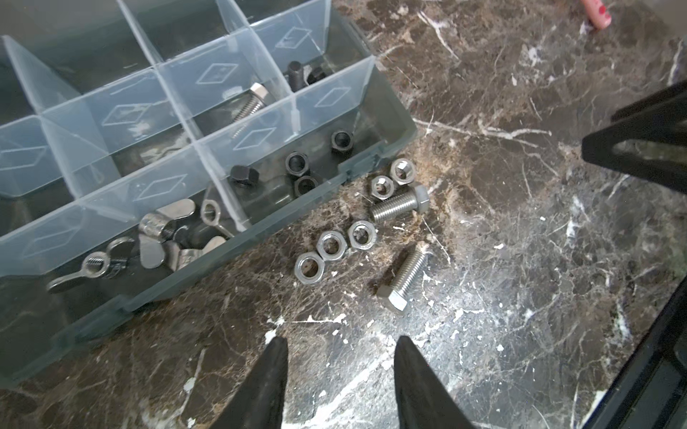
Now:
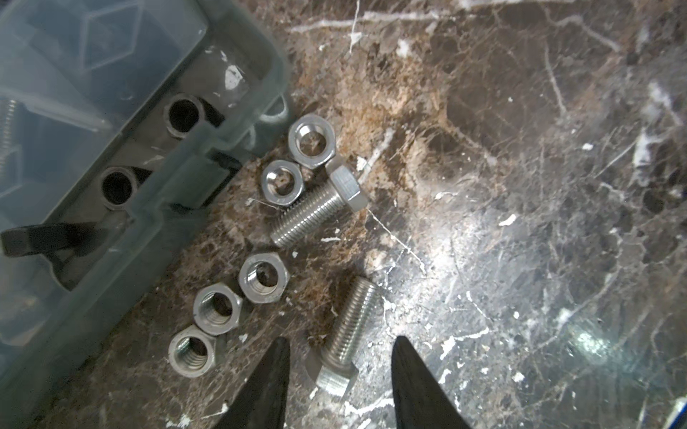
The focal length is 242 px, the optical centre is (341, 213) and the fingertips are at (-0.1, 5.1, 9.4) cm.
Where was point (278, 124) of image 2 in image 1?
[391, 157]
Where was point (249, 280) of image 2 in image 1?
[353, 235]
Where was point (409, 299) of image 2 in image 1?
[439, 277]
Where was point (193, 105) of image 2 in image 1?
[348, 136]
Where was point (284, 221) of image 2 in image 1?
[381, 207]
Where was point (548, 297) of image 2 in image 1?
[519, 299]
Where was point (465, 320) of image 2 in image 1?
[470, 300]
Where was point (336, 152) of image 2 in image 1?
[414, 180]
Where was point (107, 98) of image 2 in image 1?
[310, 120]
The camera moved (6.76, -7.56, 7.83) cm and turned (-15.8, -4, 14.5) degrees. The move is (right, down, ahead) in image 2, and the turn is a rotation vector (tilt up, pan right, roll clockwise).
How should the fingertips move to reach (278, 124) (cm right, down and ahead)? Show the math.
Same point in image 1: (391, 157)
Lens distortion: small
Without the rotation = (391, 157) rotated by (15.8, 4, -14.5) degrees = (389, 64)
Shift in x = 389 - 278 = 111 px
Pixels from centre = 389 - 341 = 48 px
Depth = (focal length * move right - pixels from centre * move ahead) / shift = (242 * 6.76 - 48 * 7.83) / 111 = (1635.92 - 375.84) / 111 = 1260.08 / 111 = 11.4 cm
Right of the camera ~ -2.9 cm
Down from the camera ~ -3.9 cm
From the fingertips = (right, down, depth) - fingertips = (-2.9, -3.9, 11.4) - (-0.1, 5.1, 9.4) = (-2.8, -9.0, 2.0) cm
Is that point where the fingertips would close? no
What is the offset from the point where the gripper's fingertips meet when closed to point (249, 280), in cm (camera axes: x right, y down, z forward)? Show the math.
Same point in image 1: (353, 235)
Lens distortion: small
Without the rotation = (353, 235) rotated by (15.8, 4, -14.5) degrees = (367, 162)
Shift in x = 367 - 249 = 118 px
Pixels from centre = 367 - 341 = 26 px
Depth = (focal length * move right - pixels from centre * move ahead) / shift = (242 * 6.76 - 26 * 7.83) / 118 = (1635.92 - 203.58) / 118 = 1432.34 / 118 = 12.1 cm
Right of the camera ~ -4.7 cm
Down from the camera ~ 3.2 cm
From the fingertips = (right, down, depth) - fingertips = (-4.7, 3.2, 12.1) - (-0.1, 5.1, 9.4) = (-4.6, -1.9, 2.7) cm
Is that point where the fingertips would close? no
